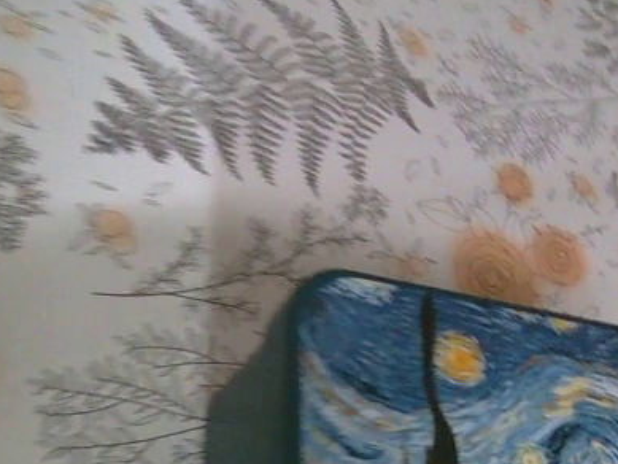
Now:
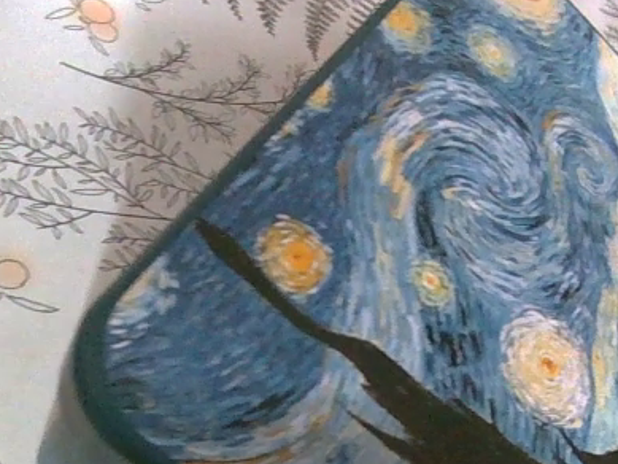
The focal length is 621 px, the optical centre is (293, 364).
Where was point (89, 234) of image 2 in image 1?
[156, 463]
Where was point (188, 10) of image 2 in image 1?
[191, 189]
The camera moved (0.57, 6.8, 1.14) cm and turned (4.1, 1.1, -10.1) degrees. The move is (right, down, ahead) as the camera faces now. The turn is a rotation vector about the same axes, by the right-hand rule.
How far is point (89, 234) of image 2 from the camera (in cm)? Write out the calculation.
Same point in image 1: (156, 463)
Lens distortion: small
With the camera's turn undone = (156, 463) rotated by (-4.1, -1.1, 10.1) degrees = (122, 482)
Shift in y = 482 - 234 = 248 px
Pixels from centre = 482 - 364 = 118 px
Depth = (focal length * move down - pixels from centre * move ahead) / shift = (621 * 6.8 - 118 * 1.14) / 248 = (4222.8 - 134.52) / 248 = 4088.28 / 248 = 16.5 cm
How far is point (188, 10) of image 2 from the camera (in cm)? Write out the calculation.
Same point in image 1: (191, 189)
Lens distortion: small
With the camera's turn undone = (191, 189) rotated by (-4.1, -1.1, 10.1) degrees = (209, 220)
Shift in y = 220 - 10 = 210 px
Pixels from centre = 220 - 364 = -144 px
Depth = (focal length * move down - pixels from centre * move ahead) / shift = (621 * 6.8 - (-144) * 1.14) / 210 = (4222.8 - (-164.16)) / 210 = 4386.96 / 210 = 20.9 cm
